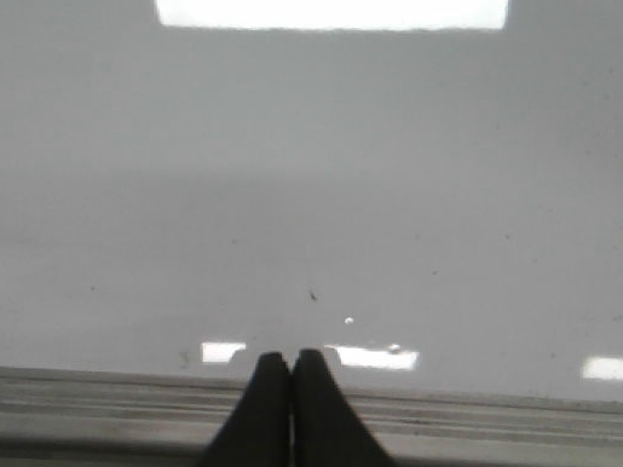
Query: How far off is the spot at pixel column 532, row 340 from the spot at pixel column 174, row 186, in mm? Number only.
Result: 111
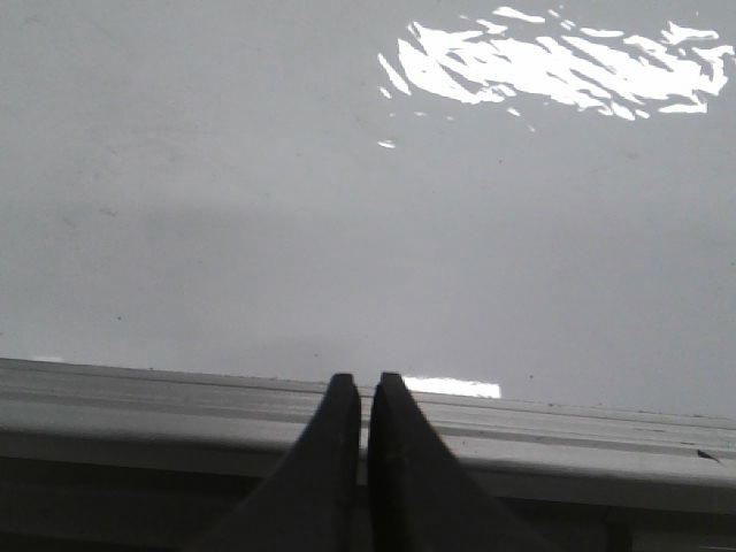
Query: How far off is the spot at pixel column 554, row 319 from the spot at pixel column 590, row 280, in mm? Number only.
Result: 17
